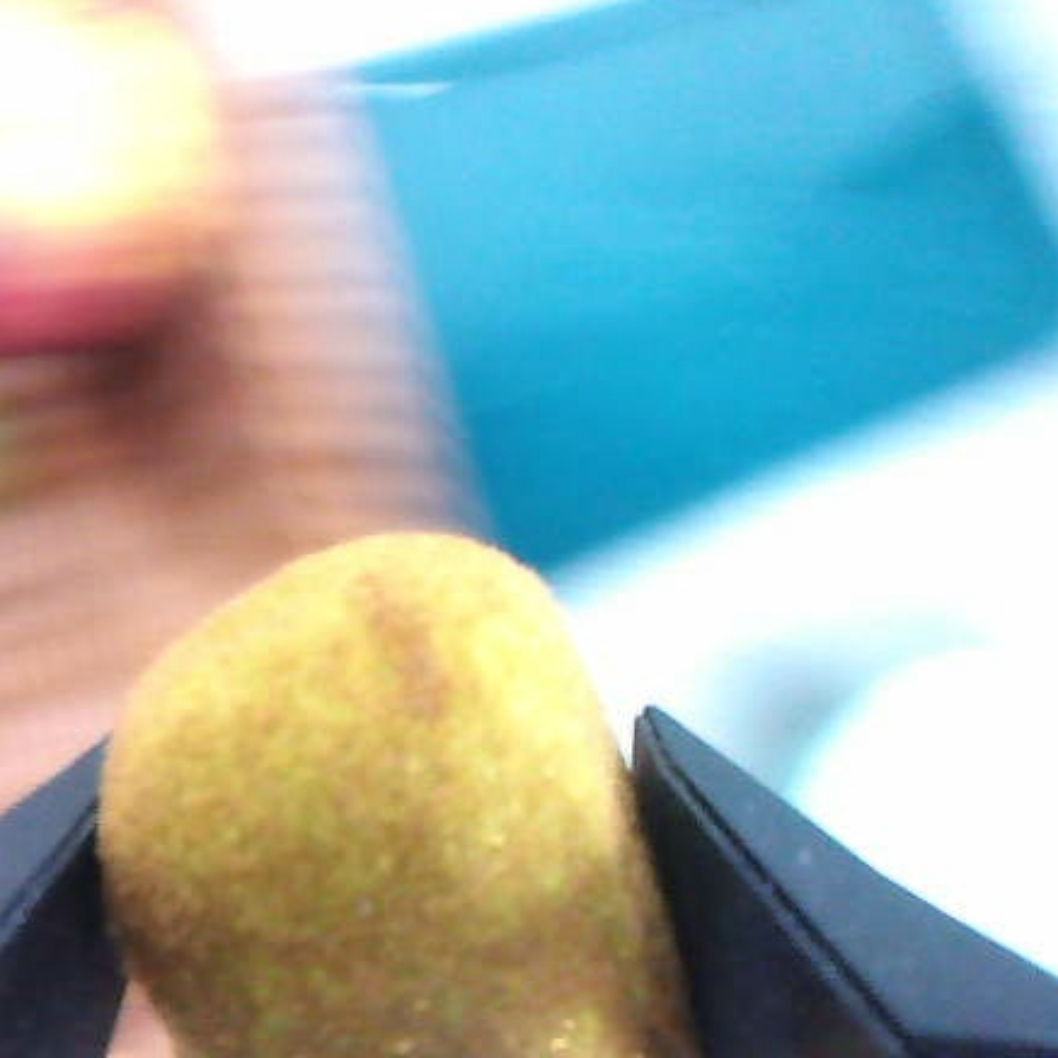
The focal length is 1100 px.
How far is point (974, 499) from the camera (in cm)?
31.9
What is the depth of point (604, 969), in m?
0.09
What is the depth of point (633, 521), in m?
0.30
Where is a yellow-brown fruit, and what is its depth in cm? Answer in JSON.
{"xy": [381, 805], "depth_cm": 9.0}
